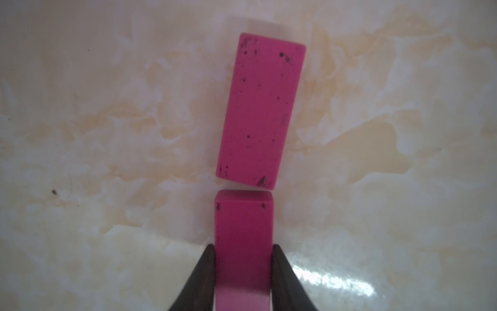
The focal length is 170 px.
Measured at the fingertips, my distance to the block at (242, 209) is 3.1 cm.
